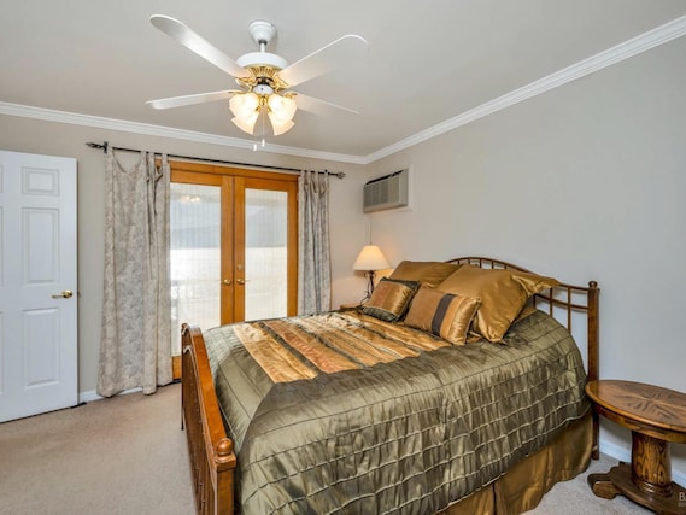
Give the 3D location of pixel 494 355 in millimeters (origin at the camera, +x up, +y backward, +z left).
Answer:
(-524, -1833, -812)

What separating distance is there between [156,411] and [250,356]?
5.70 feet

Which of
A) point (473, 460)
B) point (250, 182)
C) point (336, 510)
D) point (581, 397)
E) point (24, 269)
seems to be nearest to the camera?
point (336, 510)

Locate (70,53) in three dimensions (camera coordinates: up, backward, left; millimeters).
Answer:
(1247, -2028, 1671)

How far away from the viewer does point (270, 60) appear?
5.09ft

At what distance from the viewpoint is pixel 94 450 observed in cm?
227

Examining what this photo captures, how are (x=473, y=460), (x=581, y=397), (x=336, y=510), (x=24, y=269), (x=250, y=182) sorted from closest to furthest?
(x=336, y=510), (x=473, y=460), (x=581, y=397), (x=24, y=269), (x=250, y=182)

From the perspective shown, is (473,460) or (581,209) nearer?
(473,460)

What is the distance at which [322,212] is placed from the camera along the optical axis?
13.4 feet

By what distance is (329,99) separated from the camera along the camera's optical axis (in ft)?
8.65

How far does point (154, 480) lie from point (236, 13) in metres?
2.65

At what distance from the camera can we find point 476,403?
1.59 meters

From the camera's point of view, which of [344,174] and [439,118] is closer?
[439,118]

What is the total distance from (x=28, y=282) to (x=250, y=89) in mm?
2550

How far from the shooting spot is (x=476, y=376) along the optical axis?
1651 mm

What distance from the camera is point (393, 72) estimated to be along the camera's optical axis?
2295 millimetres

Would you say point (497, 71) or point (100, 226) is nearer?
point (497, 71)

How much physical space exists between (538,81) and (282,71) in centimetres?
193

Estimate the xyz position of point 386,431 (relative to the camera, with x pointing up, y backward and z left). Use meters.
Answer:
(-0.67, -1.32, -0.17)

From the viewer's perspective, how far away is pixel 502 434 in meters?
1.62

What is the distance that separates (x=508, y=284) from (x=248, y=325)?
5.83 feet

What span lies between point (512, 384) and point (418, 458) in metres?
0.70

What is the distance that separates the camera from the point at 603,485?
6.19ft
